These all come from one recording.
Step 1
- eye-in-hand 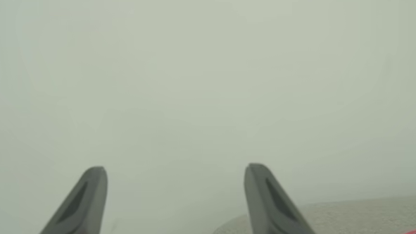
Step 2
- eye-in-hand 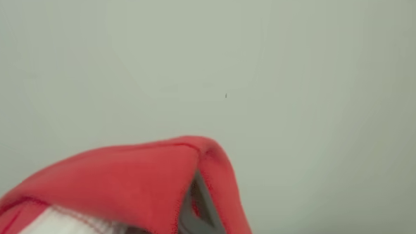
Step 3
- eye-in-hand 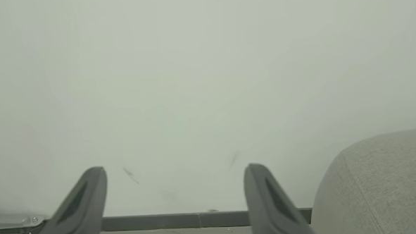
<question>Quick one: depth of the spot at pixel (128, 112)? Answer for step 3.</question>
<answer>Approximately 85.3 centimeters.</answer>
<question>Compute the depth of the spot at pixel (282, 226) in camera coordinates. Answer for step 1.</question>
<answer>Looks like 8.6 centimeters.</answer>
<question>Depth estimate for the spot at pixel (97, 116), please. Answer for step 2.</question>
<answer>Close to 63.0 centimeters.</answer>
